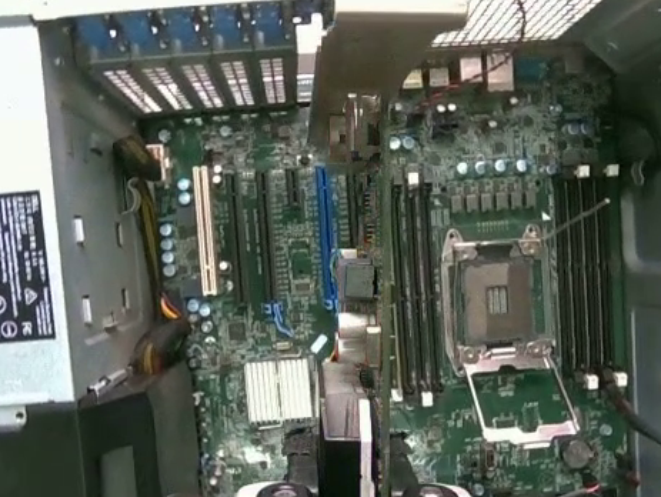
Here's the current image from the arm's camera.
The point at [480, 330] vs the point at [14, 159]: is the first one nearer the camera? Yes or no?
no

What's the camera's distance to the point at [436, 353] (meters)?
The depth at the point at [436, 353] is 0.389 metres.

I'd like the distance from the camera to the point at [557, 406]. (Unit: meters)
The z-distance from the camera to the point at [557, 406] is 0.397 metres.

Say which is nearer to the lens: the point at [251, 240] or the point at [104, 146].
Between the point at [251, 240] and the point at [104, 146], the one more in the foreground is the point at [104, 146].

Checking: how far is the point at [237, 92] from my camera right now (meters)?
In this image, the depth of the point at [237, 92] is roughly 0.347 metres.

